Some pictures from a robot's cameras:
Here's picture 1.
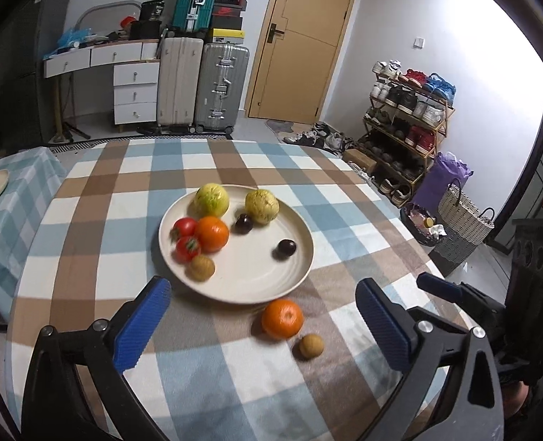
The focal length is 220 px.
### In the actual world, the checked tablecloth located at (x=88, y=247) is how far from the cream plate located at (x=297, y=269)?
27.6 cm

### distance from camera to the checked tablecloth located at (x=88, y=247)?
21.4 cm

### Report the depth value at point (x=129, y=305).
7.7 cm

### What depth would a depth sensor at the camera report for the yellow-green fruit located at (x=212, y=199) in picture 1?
27.7 cm

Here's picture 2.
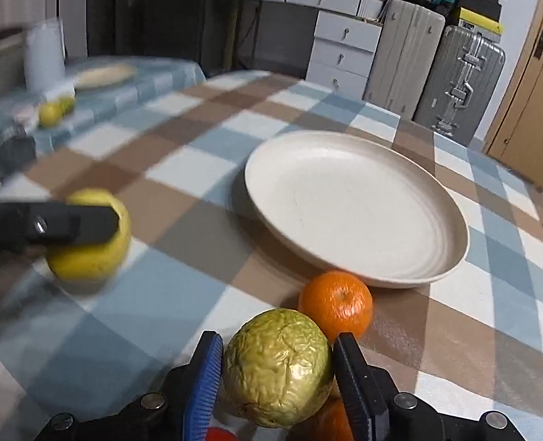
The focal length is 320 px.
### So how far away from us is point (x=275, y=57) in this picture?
210.1 cm

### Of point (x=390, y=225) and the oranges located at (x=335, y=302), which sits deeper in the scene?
point (x=390, y=225)

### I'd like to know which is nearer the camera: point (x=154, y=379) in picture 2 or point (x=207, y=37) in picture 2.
point (x=154, y=379) in picture 2

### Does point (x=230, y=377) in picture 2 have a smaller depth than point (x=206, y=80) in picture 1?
yes

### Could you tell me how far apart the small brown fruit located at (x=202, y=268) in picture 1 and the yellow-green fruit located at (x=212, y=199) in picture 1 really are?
9.6 cm

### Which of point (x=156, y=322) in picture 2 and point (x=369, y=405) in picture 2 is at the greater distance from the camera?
point (x=156, y=322) in picture 2

